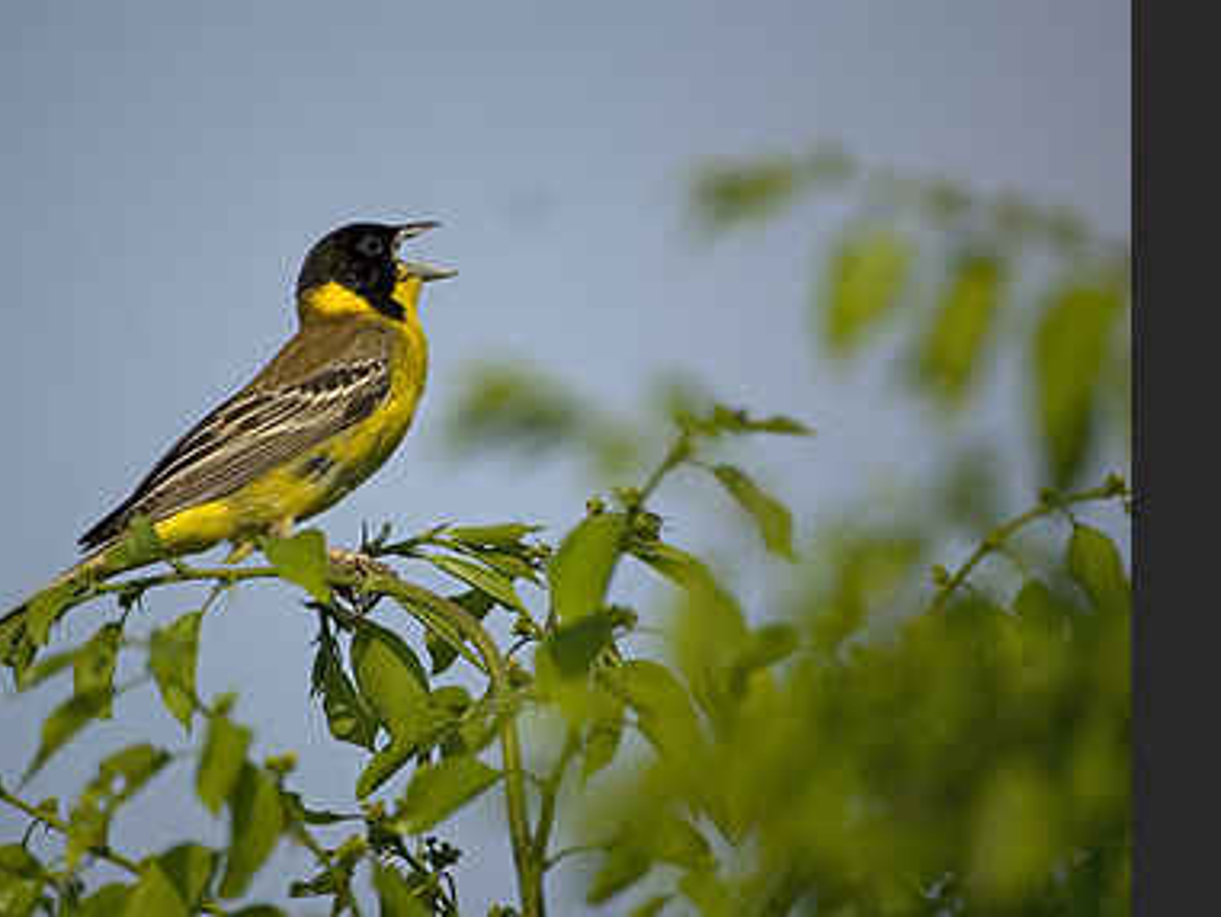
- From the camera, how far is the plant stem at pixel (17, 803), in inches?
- Seen from the camera, the plant stem at pixel (17, 803) lies at a depth of 22.5 inches.
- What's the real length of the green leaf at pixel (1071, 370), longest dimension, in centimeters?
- The maximum extent of the green leaf at pixel (1071, 370) is roughly 4.7 centimeters.
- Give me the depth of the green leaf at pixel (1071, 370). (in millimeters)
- The green leaf at pixel (1071, 370) is at a depth of 462 millimeters.
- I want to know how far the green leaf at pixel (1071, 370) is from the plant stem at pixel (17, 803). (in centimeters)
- The straight-line distance between the green leaf at pixel (1071, 370) and the plant stem at pixel (17, 803) is 31.7 centimeters.
